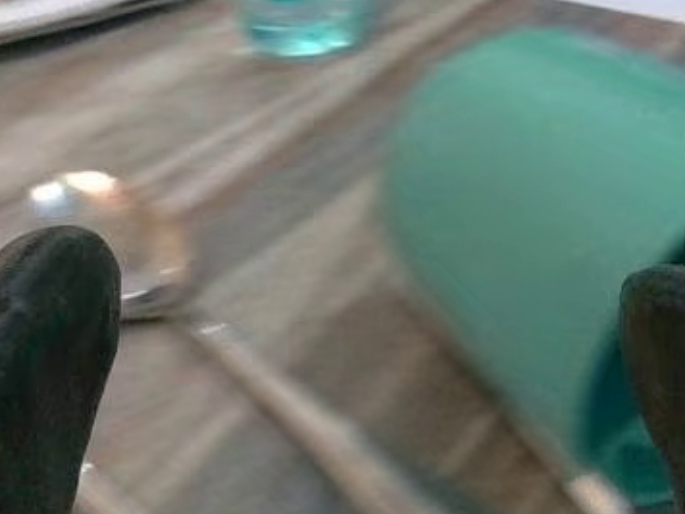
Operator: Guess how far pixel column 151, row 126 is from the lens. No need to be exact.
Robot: approximately 34 cm
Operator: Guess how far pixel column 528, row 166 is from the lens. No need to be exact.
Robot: approximately 15 cm
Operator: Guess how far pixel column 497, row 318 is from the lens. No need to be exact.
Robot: approximately 15 cm
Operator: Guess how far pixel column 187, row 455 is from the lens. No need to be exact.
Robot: approximately 19 cm
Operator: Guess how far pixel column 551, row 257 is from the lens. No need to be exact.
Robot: approximately 14 cm
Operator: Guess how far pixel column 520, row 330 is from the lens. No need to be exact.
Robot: approximately 15 cm
